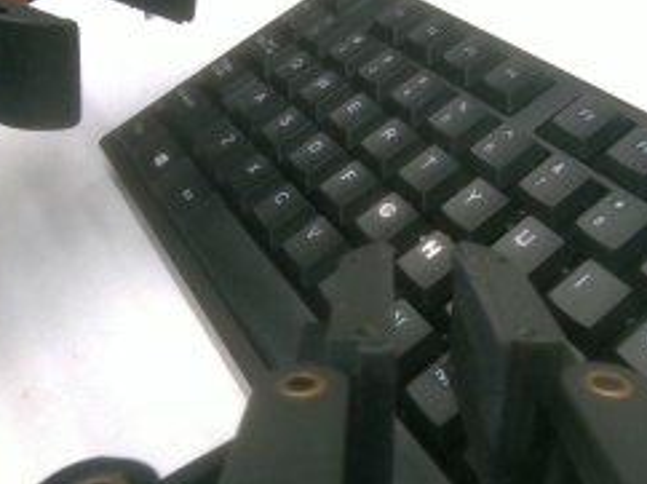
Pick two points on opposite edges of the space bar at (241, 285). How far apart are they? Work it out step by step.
Actual size ≈ 2.3 cm
Edge pixels: (207, 312), (271, 264)
Size in the image = √((271 − 207)² + (312 − 264)²) = 80 px
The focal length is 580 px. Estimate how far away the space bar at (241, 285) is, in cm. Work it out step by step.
Depth = focal length × actual size ÷ size in the image = 580 × 2.3 ÷ 80 = 16.7 cm
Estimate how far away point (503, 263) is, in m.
0.095
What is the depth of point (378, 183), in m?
0.167
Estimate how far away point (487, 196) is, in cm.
15.2
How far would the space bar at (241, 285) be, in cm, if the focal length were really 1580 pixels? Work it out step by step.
Depth = focal length × actual size ÷ size in the image = 1580 × 2.3 ÷ 80 = 45.4 cm
